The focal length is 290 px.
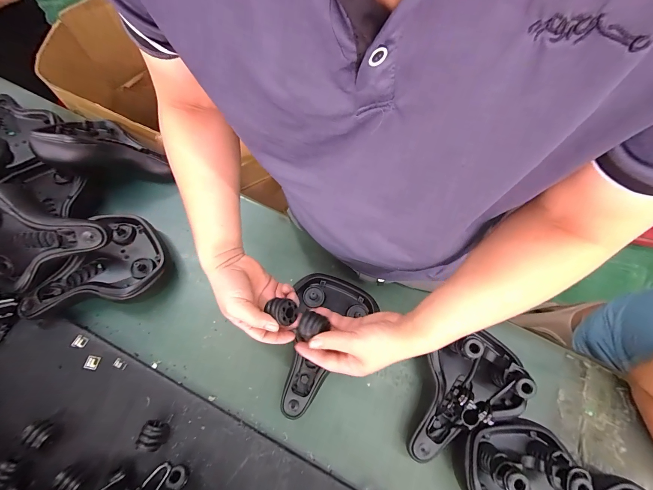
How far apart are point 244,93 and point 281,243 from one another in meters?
0.450

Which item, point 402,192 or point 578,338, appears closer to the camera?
point 402,192

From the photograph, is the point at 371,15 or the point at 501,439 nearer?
the point at 371,15

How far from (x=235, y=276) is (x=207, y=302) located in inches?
9.54

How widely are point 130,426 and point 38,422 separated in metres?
0.132

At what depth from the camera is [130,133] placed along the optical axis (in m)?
0.676

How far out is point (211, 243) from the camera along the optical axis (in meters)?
0.399

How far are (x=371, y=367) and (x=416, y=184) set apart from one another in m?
0.239

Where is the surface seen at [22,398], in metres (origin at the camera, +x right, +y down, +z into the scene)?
(-0.512, 0.258, 0.491)

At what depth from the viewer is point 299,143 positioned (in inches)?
9.89

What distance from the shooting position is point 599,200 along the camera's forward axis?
9.78 inches

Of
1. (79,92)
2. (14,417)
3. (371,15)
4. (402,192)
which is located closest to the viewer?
(371,15)

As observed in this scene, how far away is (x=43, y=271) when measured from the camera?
519 millimetres

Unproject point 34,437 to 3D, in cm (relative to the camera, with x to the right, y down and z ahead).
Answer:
(-45.1, 29.7, 44.9)

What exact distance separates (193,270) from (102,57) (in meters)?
0.768

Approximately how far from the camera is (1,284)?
1.720 ft

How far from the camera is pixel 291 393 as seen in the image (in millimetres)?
501

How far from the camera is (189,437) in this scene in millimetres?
497

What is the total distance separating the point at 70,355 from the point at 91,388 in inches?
2.86

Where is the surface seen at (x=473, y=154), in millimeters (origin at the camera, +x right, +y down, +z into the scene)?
(102, -63, 203)

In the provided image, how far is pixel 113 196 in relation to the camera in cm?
63.0

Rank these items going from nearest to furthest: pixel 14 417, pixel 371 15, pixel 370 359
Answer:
1. pixel 371 15
2. pixel 370 359
3. pixel 14 417
